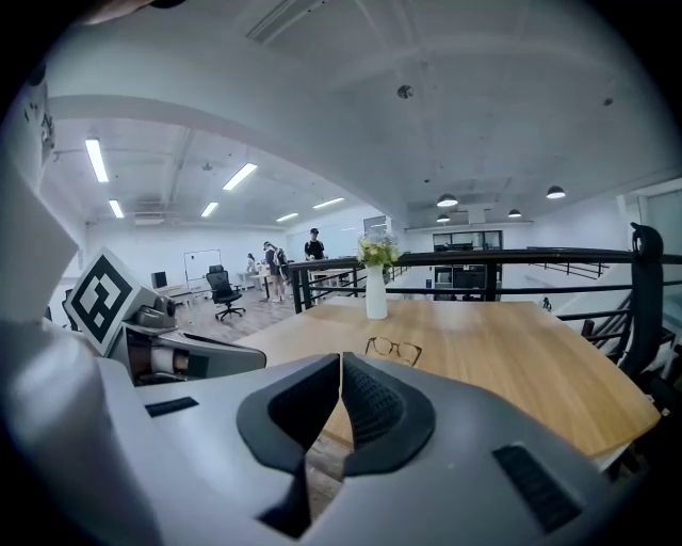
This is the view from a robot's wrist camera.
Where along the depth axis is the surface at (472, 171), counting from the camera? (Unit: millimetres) 3208 mm.
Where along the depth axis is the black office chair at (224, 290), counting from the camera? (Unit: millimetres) 3013 mm.
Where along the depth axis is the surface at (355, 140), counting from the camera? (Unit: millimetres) 2217 mm.
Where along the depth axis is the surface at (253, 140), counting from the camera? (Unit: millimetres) 1133 mm.
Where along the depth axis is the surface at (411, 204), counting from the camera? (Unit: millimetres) 5177 mm.
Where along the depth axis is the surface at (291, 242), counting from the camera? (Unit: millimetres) 5776 mm.
